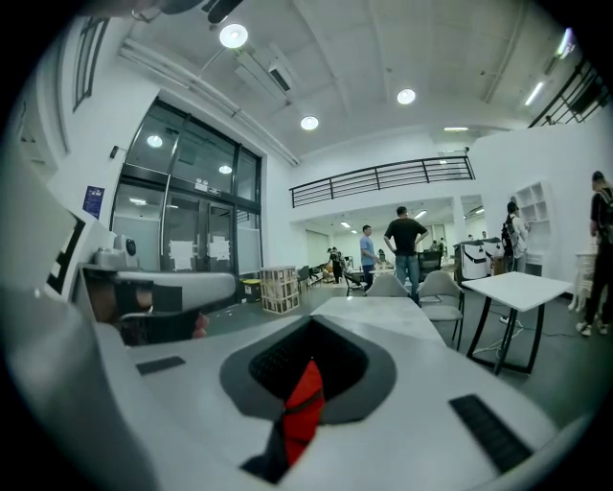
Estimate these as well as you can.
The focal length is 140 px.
**Does the spot at x=404, y=275 or the spot at x=304, y=186 sit farther from the camera?**
spot at x=304, y=186

**Looking at this photo, what's the depth of the spot at x=191, y=254, in m?**
2.30

**Depth reading at the spot at x=187, y=162, in m?**
2.20

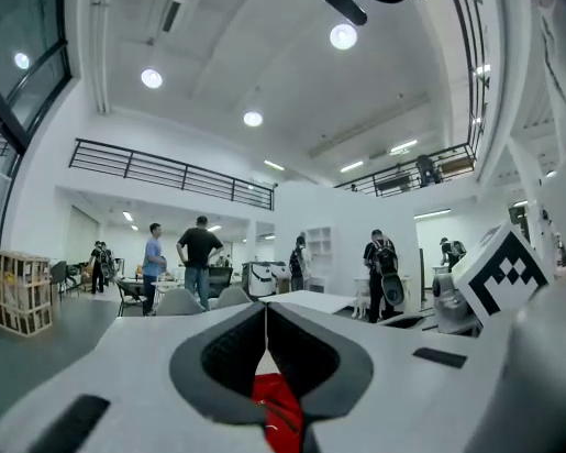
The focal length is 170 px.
**Does the spot at x=278, y=151 or the spot at x=167, y=84 sit farther from the camera?**
spot at x=278, y=151

**Looking at this photo, what's the depth of the spot at x=342, y=242, in m?**
3.50

**Depth reading at the spot at x=408, y=201, in m?**
2.90

